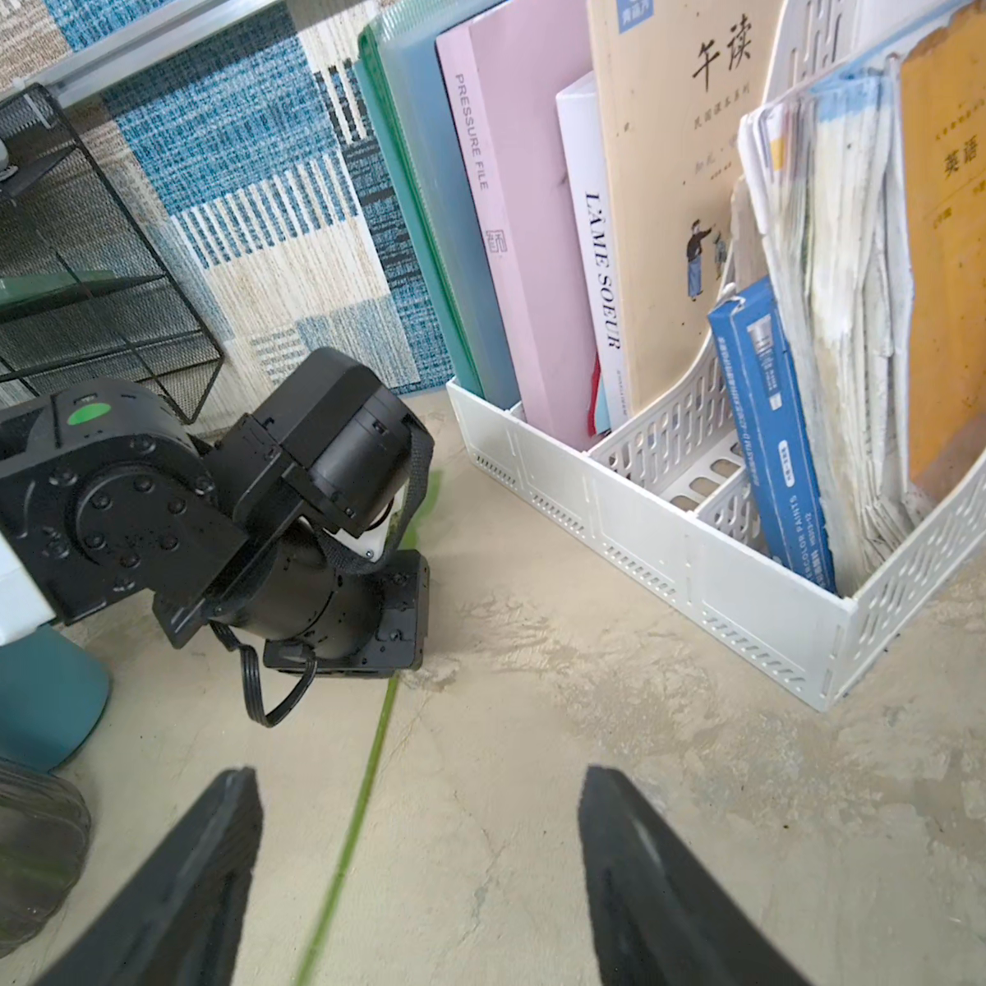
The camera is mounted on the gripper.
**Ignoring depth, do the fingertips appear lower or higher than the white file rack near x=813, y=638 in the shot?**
In the shot, the fingertips appear lower than the white file rack near x=813, y=638.

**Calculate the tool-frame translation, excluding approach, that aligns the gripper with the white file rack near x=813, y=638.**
Go 19.4 cm to the right and 9.6 cm down.

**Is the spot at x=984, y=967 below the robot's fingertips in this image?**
Yes.

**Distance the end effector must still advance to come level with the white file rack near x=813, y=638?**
That'd be 15.3 cm.

